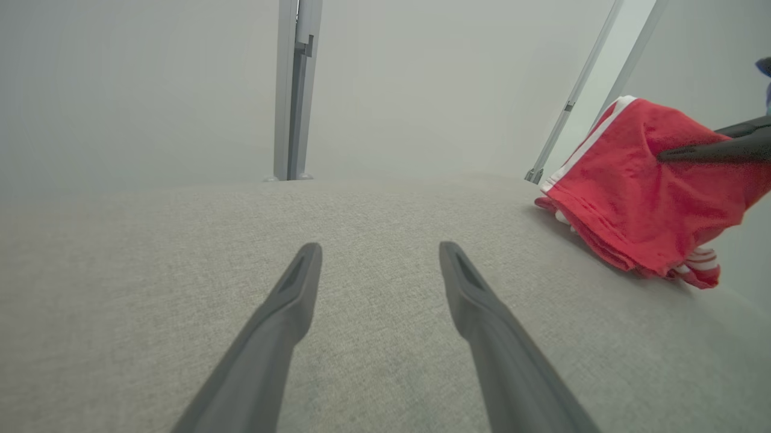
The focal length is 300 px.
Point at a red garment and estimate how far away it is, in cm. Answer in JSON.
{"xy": [646, 208], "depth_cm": 29.5}
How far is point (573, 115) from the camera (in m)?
1.071
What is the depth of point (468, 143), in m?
0.864
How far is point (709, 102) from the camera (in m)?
0.826
